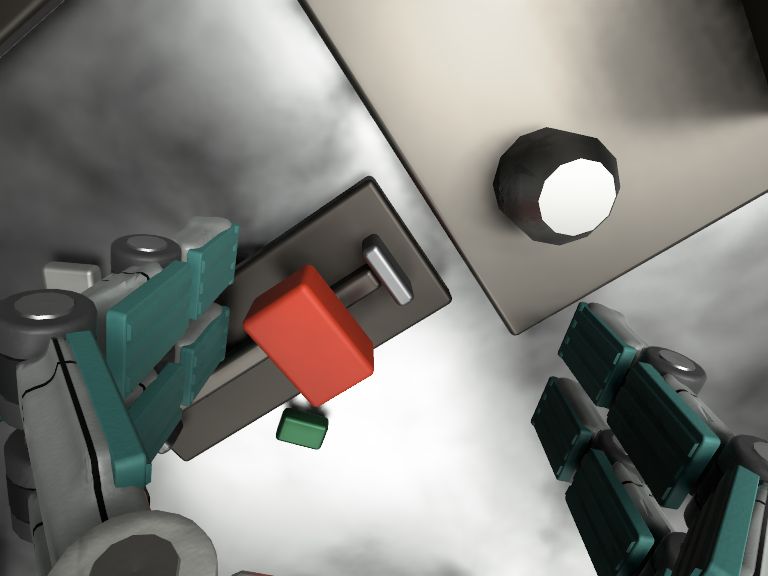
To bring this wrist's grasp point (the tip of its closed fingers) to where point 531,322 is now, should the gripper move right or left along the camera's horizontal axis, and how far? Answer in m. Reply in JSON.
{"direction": "right", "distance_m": 0.042}

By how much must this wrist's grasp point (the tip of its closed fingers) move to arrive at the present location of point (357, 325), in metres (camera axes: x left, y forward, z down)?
(0.012, -0.002, -0.005)

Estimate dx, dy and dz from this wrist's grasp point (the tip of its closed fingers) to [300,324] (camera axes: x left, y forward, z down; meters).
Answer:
(0.026, -0.019, -0.006)

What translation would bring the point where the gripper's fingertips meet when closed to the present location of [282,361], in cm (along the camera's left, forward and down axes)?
(3.2, -1.4, 0.4)

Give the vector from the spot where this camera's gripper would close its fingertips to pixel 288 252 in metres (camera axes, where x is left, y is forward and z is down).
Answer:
(0.034, 0.005, -0.028)

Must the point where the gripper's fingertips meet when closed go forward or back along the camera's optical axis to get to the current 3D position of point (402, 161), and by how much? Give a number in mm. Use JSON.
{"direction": "back", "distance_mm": 18}

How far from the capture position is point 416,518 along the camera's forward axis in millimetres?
221

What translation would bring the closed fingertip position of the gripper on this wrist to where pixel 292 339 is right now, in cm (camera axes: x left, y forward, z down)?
(2.9, -1.7, -0.2)

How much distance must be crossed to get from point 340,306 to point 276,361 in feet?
0.079

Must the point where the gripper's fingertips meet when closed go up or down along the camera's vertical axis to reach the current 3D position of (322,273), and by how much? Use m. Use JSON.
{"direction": "up", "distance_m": 0.021}

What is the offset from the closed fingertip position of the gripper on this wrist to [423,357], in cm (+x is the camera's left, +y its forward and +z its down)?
(-1.2, 4.0, 1.1)

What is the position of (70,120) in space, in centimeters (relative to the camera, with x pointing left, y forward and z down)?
(9.8, 15.0, -5.2)

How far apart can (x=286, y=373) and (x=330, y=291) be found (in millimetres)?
26

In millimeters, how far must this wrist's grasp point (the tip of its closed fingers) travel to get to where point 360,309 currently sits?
20

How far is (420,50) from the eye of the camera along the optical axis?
0.119 m

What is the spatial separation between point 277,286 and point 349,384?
0.114 feet

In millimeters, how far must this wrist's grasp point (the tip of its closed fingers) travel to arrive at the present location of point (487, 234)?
42

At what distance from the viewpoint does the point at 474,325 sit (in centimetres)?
18.3

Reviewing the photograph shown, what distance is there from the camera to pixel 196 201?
0.161m

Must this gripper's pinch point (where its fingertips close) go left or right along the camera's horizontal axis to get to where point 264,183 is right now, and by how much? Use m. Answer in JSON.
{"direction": "left", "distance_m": 0.043}
